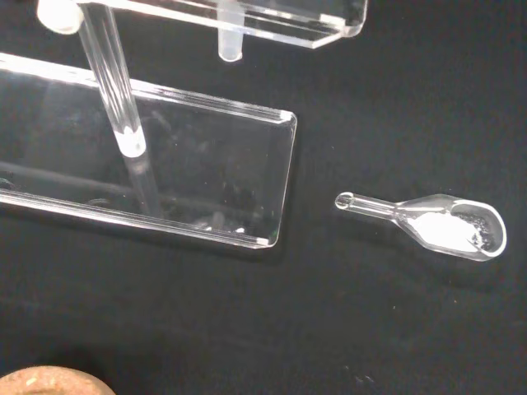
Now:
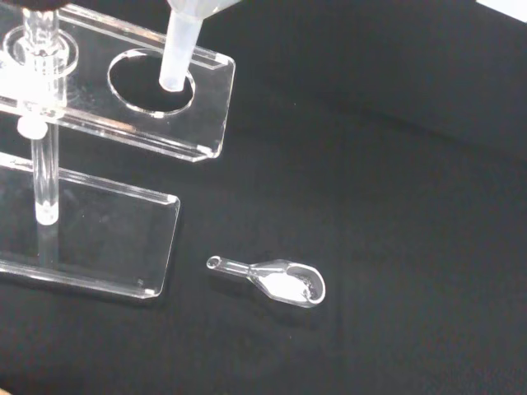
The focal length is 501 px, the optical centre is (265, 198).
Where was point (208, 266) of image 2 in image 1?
[338, 205]
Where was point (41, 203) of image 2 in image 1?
[121, 129]
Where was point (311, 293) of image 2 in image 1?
[484, 240]
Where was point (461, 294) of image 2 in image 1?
out of view
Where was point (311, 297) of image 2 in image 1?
[484, 246]
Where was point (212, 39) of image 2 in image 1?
out of view
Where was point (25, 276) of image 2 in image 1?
[114, 224]
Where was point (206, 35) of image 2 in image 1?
out of view
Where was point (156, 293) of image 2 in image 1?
[270, 243]
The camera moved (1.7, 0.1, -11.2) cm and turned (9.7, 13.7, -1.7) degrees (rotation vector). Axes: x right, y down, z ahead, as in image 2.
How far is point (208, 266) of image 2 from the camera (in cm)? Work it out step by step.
Match in image 1: (338, 205)
Lens distortion: small
Corrected for the turn = (338, 205) rotated by (-9.7, -13.7, 1.7) degrees = (216, 291)
Disparity in y = 291 - 266 = 25 px
Pixels from centre = 291 - 198 = 93 px
Depth = (focal length * move down - pixels from centre * move ahead) / disparity = (501 * 0.1 - 93 * (-11.2)) / 25 = (50.1 - (-1041.6)) / 25 = 1091.7 / 25 = 43.7 cm
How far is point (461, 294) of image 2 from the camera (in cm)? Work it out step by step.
Match in image 1: out of view, so can't triangulate
Estimated depth: about 51.1 cm
